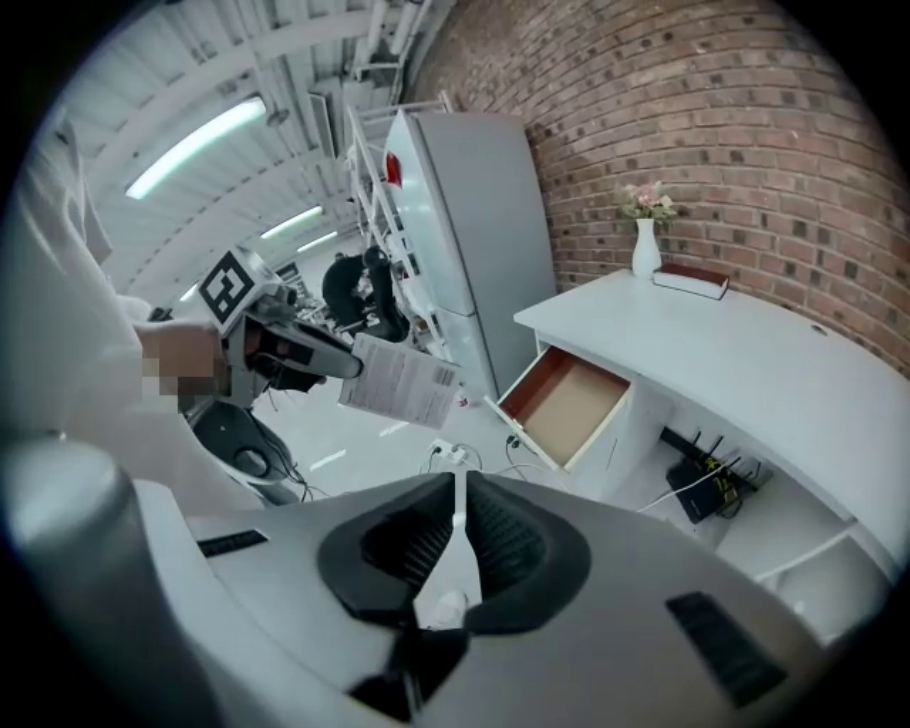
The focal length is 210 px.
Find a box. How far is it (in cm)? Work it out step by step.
Location: (401, 386)
Edges: (362, 371), (457, 397)
Apparent size = √((457 − 362)² + (397 − 371)²) = 98 px
Actual size ≈ 11.6 cm
Depth = focal length × actual size ÷ apparent size = 210 × 11.6 ÷ 98 = 24.9 cm
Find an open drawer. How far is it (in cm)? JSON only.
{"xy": [569, 405], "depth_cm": 62.9}
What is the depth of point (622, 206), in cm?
64.0
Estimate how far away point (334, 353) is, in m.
0.21
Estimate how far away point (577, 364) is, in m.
0.70
